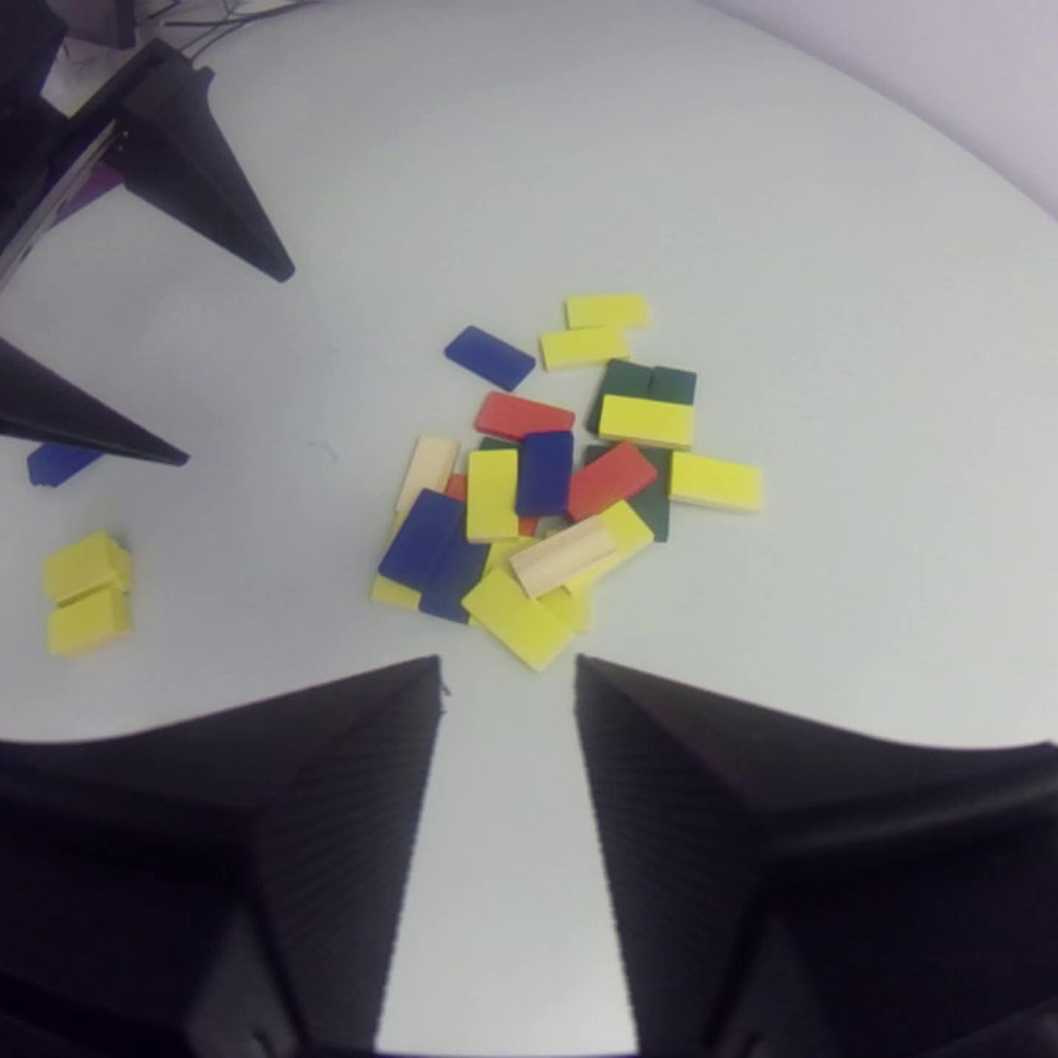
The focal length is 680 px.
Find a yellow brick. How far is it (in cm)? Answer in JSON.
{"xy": [637, 420], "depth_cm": 29.7}
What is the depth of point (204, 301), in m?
0.381
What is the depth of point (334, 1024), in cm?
6.7
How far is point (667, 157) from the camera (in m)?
0.412
